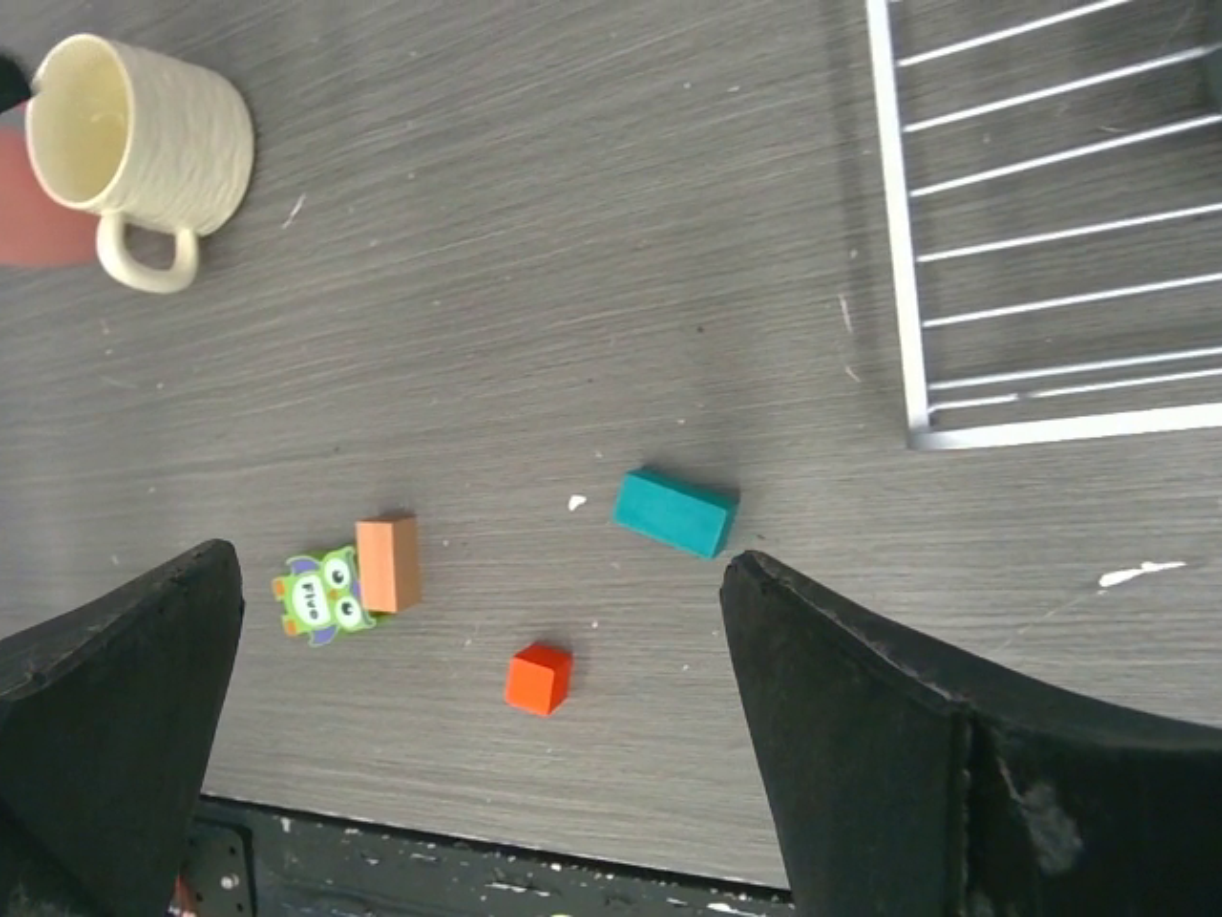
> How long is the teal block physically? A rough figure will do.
around 2 inches
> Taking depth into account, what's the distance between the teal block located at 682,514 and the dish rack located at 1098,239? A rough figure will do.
I get 7 inches.
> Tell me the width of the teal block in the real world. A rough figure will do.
About 1 inch, judging by the image.
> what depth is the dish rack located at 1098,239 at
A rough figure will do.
Its depth is about 12 inches.
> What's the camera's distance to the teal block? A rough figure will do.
I'd say 15 inches.
